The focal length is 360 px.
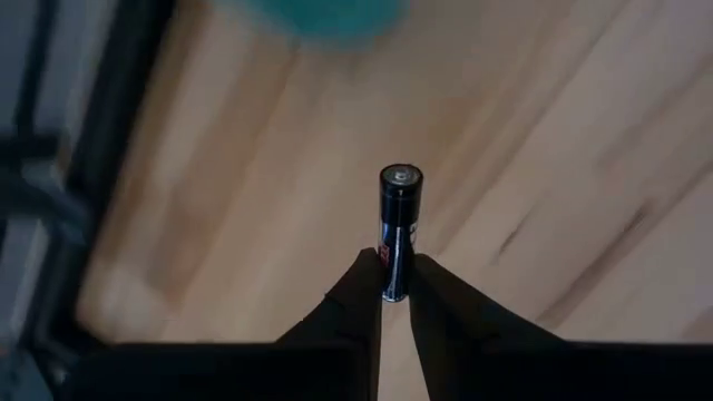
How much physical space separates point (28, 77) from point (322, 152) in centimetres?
16.9

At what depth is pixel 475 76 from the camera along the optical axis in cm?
16.1

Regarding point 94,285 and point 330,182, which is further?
point 94,285

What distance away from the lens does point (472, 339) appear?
5.9cm

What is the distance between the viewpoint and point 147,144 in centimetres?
20.2

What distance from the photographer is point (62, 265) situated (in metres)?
0.210

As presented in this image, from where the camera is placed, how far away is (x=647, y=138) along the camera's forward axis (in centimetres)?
15.3

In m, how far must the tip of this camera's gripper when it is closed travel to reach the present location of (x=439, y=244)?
0.078

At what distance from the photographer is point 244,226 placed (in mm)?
201

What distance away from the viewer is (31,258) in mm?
206

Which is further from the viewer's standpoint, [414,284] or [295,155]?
[295,155]

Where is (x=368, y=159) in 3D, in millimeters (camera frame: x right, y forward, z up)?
(5, 179, 22)

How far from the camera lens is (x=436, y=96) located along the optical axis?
16.6 centimetres

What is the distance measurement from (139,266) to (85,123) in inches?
3.50

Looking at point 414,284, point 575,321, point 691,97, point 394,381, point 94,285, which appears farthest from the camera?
point 94,285

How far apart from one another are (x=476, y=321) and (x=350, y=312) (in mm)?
23

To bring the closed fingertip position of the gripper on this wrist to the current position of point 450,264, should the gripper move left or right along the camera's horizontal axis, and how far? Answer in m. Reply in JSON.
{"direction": "right", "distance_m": 0.036}

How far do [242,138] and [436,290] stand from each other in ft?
0.480

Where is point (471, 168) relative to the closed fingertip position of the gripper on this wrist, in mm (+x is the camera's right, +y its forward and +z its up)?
(43, 61, 36)

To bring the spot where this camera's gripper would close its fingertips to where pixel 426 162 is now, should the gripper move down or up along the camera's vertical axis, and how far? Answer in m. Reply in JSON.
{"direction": "up", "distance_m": 0.039}

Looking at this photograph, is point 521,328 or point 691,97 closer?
point 521,328

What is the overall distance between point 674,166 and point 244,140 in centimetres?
20.0

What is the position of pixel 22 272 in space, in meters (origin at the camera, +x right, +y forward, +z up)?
(-0.199, 0.211, -0.041)

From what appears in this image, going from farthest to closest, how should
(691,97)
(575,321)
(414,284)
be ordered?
(575,321)
(691,97)
(414,284)

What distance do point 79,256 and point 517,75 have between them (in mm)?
259

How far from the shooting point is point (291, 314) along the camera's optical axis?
0.209m

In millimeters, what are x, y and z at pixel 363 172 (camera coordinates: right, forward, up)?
(2, 181, 16)
